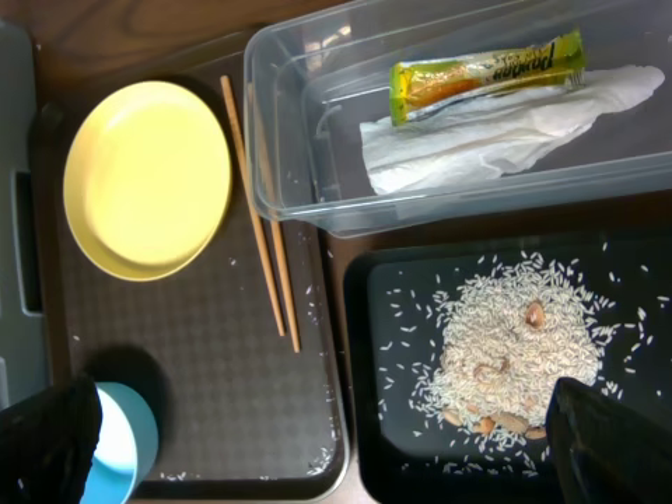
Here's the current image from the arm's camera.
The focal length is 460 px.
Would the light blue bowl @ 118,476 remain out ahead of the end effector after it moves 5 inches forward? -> Yes
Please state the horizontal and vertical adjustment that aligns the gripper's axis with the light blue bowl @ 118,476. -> 7.6 inches left / 12.0 inches down
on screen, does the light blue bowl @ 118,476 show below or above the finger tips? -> Below
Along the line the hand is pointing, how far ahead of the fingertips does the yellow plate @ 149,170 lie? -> ~14.1 inches
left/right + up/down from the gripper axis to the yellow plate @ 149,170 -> 6.5 inches left / 1.6 inches down
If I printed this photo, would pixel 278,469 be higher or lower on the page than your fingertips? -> Lower
